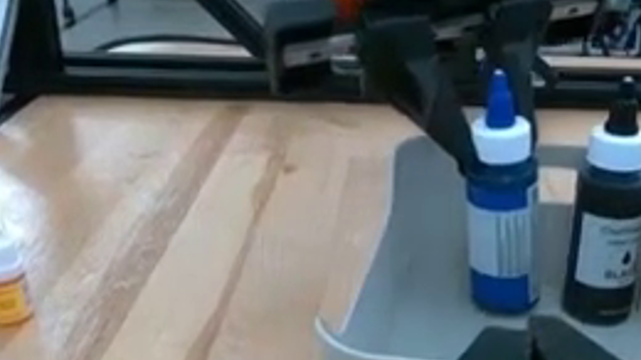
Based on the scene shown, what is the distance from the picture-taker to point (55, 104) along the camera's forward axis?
71.4cm

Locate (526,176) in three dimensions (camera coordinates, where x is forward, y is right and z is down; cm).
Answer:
(35.1, 9.3, -0.2)

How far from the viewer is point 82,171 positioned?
0.58 metres

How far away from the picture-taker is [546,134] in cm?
62.9

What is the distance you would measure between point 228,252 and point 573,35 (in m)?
0.23

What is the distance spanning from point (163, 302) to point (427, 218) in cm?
14.0

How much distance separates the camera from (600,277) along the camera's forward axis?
0.36 metres

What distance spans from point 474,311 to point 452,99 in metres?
0.10

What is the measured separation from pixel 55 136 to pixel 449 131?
378 millimetres

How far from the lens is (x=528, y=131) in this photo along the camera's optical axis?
0.35 meters

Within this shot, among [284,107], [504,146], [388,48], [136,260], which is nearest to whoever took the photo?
[504,146]

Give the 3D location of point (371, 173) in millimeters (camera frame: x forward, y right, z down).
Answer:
(563, 37, -4)

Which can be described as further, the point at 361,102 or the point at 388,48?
the point at 361,102

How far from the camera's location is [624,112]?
0.34 metres

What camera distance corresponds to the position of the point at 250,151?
60.7 centimetres

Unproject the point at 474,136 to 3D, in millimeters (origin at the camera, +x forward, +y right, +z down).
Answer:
(356, 70, -19)

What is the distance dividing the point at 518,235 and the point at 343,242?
138 millimetres

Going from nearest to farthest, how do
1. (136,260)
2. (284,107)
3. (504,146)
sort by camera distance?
(504,146) → (136,260) → (284,107)

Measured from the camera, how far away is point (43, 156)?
60.9 centimetres

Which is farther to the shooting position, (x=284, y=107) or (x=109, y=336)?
(x=284, y=107)

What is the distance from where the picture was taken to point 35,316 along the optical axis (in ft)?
1.35

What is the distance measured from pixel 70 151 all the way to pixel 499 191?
36.7cm
